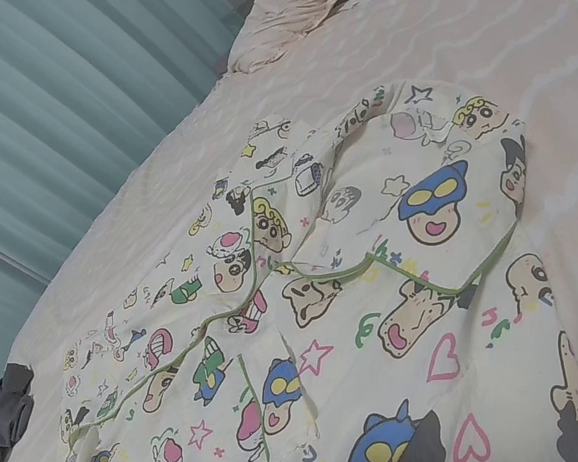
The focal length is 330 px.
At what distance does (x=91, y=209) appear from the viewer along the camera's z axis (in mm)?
1521

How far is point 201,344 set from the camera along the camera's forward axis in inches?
10.35

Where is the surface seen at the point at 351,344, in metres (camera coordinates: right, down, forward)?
(0.036, 0.062, 0.177)

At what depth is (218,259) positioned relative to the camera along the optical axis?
0.344 metres

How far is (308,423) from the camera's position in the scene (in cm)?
15.7

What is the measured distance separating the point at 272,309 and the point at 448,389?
14.1cm

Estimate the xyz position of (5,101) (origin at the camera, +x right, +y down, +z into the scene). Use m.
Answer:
(-1.206, -0.668, 1.190)

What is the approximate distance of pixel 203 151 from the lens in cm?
68.3

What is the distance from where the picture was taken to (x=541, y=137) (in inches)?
8.12

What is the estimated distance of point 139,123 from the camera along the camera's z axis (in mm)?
1489

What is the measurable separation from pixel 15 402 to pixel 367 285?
83.7 centimetres

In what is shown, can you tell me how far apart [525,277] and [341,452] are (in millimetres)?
127

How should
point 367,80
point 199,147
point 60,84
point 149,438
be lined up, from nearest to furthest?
point 149,438 → point 367,80 → point 199,147 → point 60,84

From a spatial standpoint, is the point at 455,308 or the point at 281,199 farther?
the point at 281,199

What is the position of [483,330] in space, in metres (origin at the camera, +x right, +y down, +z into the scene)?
(0.096, 0.043, 0.144)

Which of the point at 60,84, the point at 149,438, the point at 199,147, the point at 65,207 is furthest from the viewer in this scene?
the point at 65,207

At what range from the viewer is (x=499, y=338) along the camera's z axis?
137mm

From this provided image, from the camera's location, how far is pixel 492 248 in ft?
0.530

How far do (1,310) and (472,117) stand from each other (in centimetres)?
217.9

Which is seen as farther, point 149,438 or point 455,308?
point 149,438

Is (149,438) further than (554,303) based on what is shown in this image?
Yes

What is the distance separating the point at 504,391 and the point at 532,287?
52mm

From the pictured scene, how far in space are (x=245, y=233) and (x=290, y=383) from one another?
180 mm
